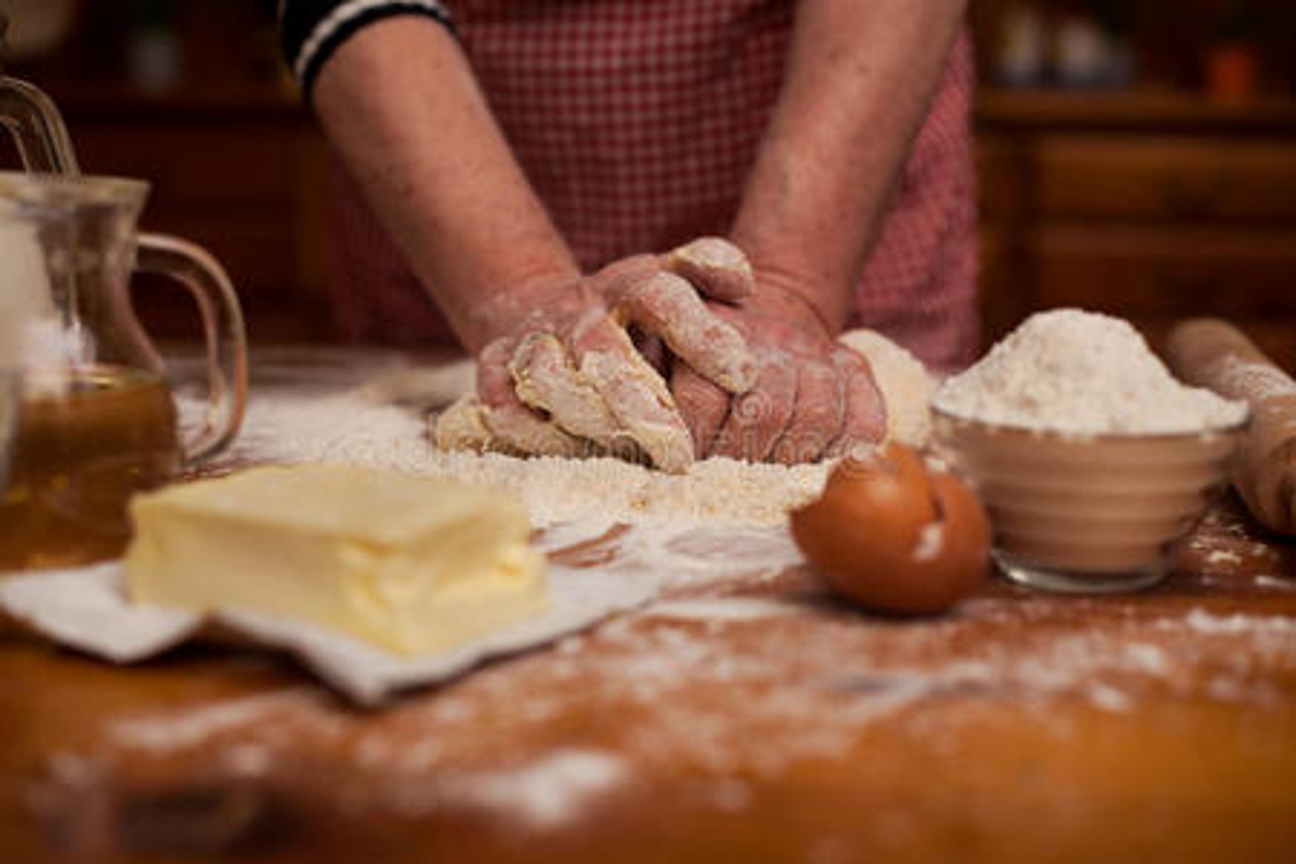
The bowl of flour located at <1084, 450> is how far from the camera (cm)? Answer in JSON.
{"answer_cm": 76.1}
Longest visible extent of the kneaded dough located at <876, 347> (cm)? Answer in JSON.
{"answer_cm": 22.2}
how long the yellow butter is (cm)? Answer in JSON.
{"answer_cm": 12.6}
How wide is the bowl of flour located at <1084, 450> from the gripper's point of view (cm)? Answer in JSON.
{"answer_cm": 9.0}
